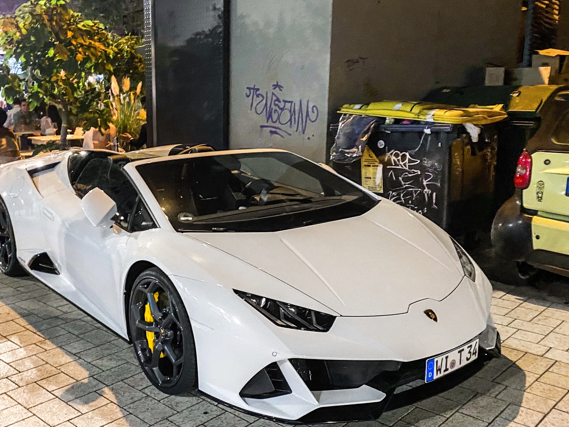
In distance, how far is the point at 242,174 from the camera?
416 cm

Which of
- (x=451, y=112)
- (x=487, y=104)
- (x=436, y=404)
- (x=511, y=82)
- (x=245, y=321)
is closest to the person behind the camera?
(x=245, y=321)

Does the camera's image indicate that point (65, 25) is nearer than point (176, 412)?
No

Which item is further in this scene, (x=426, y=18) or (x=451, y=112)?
(x=426, y=18)

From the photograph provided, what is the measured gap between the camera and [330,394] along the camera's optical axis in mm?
2744

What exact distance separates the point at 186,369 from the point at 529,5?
887 centimetres

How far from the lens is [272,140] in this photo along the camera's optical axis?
24.1ft

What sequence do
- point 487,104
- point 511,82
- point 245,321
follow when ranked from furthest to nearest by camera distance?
point 511,82
point 487,104
point 245,321

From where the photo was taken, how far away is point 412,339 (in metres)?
2.84

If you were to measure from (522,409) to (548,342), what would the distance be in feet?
3.39

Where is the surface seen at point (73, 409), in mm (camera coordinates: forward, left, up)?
(3208, 1136, -1056)

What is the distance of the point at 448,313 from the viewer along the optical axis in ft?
10.0

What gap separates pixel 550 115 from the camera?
465 centimetres

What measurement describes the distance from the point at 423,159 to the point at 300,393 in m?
3.61

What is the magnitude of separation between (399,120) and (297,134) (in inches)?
56.3

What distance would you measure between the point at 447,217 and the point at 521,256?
1.07 m

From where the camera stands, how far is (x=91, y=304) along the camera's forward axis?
402 cm

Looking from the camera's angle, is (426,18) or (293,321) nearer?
(293,321)

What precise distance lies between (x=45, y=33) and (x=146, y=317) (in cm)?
423

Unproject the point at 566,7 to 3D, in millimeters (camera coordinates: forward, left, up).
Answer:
(10647, -4702, 3436)

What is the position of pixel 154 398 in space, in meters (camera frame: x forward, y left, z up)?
(3.34, 0.72, -1.03)

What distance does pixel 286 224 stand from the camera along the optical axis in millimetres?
3572

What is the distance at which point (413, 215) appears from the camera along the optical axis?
4086 millimetres
